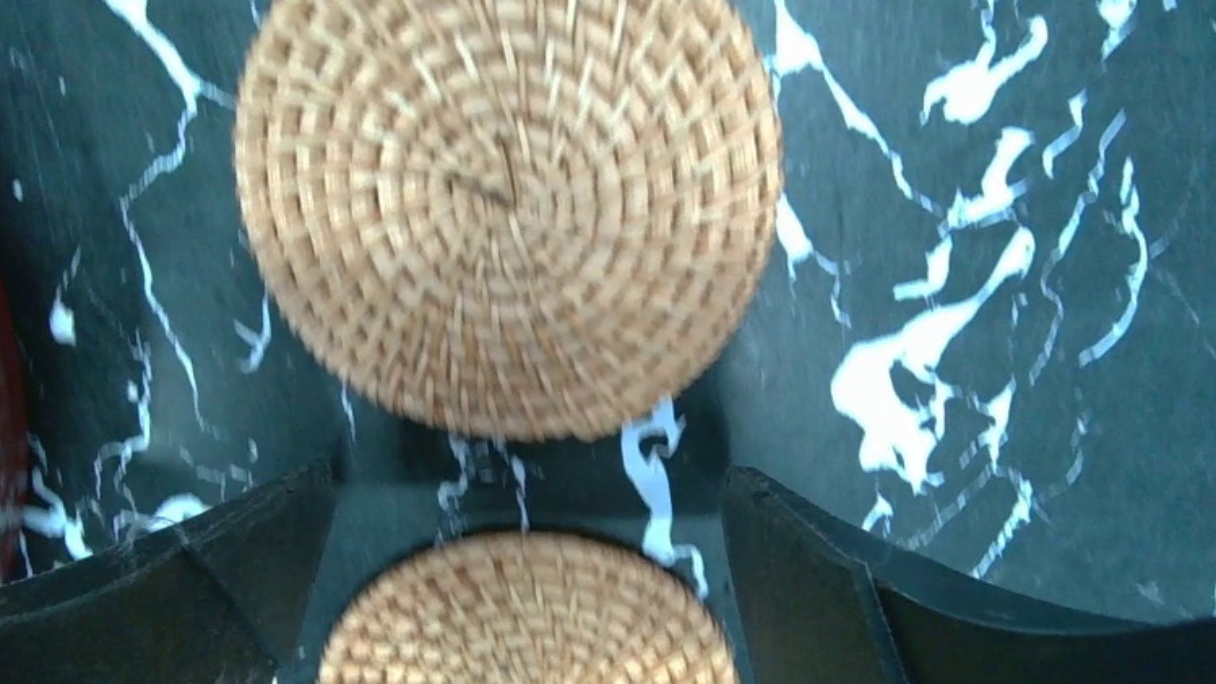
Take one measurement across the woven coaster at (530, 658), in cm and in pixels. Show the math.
True size ~ 9.9 cm
Edge pixels: (323, 656), (731, 656)
Size in the image = 731 - 323 = 408 px
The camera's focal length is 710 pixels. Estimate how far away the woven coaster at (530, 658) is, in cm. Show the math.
Distance = focal length * true size / size in the image = 710 * 9.9 / 408 = 17.2 cm
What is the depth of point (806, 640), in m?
0.101
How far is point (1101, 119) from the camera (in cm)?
12.9
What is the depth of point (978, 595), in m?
0.079
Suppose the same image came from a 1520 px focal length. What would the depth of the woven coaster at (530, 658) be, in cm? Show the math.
Distance = focal length * true size / size in the image = 1520 * 9.9 / 408 = 36.9 cm
